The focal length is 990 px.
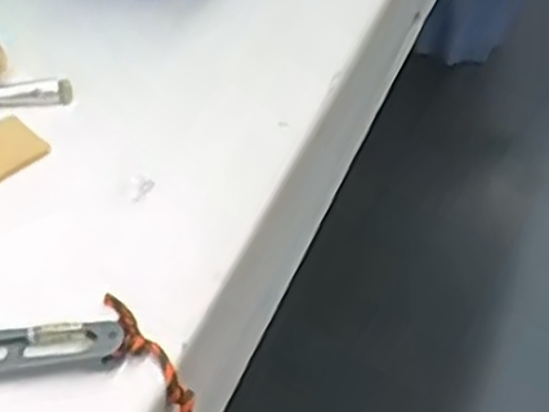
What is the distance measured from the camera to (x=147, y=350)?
14.52 inches

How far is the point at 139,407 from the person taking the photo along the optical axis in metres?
0.37

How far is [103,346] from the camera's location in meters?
0.36

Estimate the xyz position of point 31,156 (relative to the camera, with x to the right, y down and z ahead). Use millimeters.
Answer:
(-111, -23, 446)

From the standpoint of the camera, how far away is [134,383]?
36.9 centimetres

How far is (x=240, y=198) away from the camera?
0.73m

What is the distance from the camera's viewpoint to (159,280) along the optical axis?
60.2cm

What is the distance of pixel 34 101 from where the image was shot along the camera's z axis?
0.47m

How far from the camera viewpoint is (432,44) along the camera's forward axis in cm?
179.7

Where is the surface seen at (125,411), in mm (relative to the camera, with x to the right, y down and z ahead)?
(-56, 77, 371)

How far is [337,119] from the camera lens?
2.141 ft
